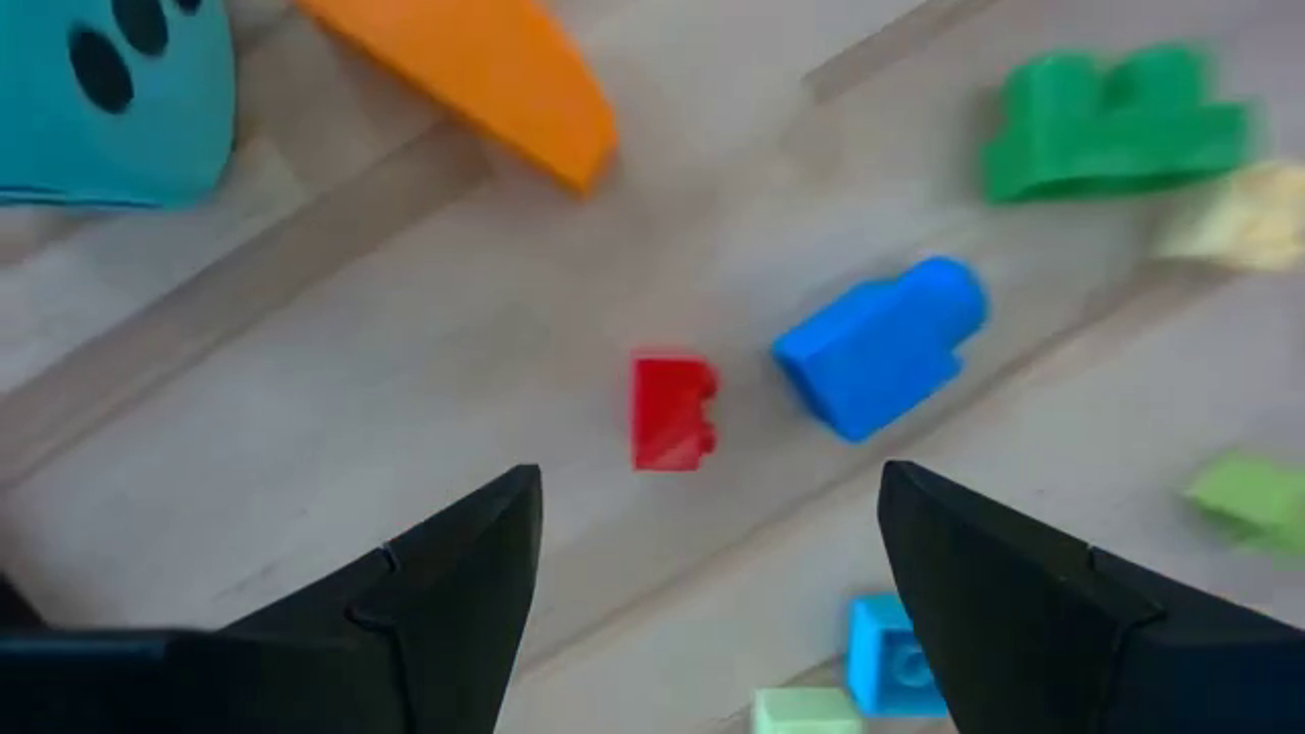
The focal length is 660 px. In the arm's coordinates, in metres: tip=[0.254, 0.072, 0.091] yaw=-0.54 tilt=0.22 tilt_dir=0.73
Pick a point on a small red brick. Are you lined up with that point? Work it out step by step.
Small red brick: at (669, 414)
Spot straight below the gripper: (676, 402)
Offset right in the picture ≈ -0.002 m
Offset up in the picture ≈ -0.004 m
Picture right, in the arm's axes = (cos(yaw), sin(yaw)) = (cos(-0.54), sin(-0.54)) = (0.858, -0.514)
Picture up, in the arm's axes = (-sin(yaw), cos(yaw)) = (0.514, 0.858)
Move = offset right × picture right + offset up × picture up = -0.002 × (0.858, -0.514) + (-0.004) × (0.514, 0.858) = (-0.004, -0.002) m
Goal = tip + move = (0.254, 0.072) + (-0.004, -0.002) = (0.250, 0.070) m
Distance to move = √((-0.004)² + (-0.002)²) = 0.004 m
Lined up (within 0.02 m)? 0.004 < 0.02, so yes
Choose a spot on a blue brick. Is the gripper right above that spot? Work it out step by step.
Blue brick: at (879, 349)
Spot straight below the gripper: (676, 402)
Offset right in the picture ≈ 0.057 m
Offset up in the picture ≈ 0.014 m
Picture right, in the arm's axes = (cos(yaw), sin(yaw)) = (cos(-0.54), sin(-0.54)) = (0.858, -0.514)
Picture up, in the arm's axes = (-sin(yaw), cos(yaw)) = (0.514, 0.858)
Move = offset right × picture right + offset up × picture up = 0.057 × (0.858, -0.514) + 0.014 × (0.514, 0.858) = (0.056, -0.017) m
Goal = tip + move = (0.254, 0.072) + (0.056, -0.017) = (0.310, 0.055) m
Distance to move = √(0.056² + (-0.017)²) = 0.059 m
Lined up (within 0.02 m)? 0.059 ≥ 0.02, so no
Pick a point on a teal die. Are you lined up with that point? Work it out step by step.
Teal die: at (102, 92)
Spot straight below the gripper: (676, 402)
Offset right in the picture ≈ -0.129 m
Offset up in the picture ≈ 0.074 m
Picture right, in the arm's axes = (cos(yaw), sin(yaw)) = (cos(-0.54), sin(-0.54)) = (0.858, -0.514)
Picture up, in the arm's axes = (-sin(yaw), cos(yaw)) = (0.514, 0.858)
Move = offset right × picture right + offset up × picture up = -0.129 × (0.858, -0.514) + 0.074 × (0.514, 0.858) = (-0.073, 0.130) m
Goal = tip + move = (0.254, 0.072) + (-0.073, 0.130) = (0.181, 0.202) m
Distance to move = √((-0.073)² + 0.130²) = 0.149 m
Lined up (within 0.02 m)? 0.149 ≥ 0.02, so no
